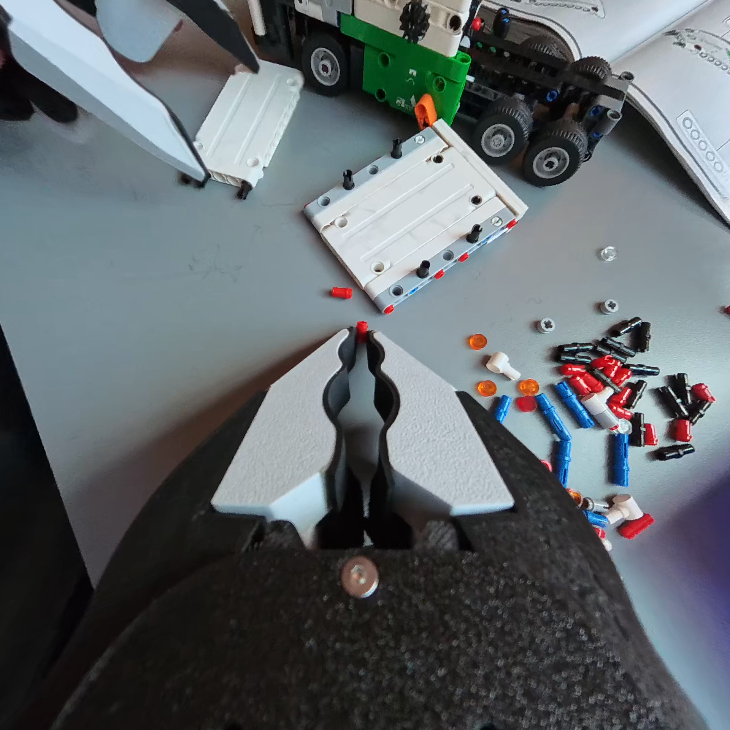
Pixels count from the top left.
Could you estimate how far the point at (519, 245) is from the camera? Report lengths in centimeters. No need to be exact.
17cm
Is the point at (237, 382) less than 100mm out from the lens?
No
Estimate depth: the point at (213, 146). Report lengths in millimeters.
170mm
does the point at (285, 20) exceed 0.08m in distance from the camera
Yes
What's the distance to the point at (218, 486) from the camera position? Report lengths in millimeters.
68mm
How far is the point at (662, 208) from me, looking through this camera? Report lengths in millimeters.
187mm
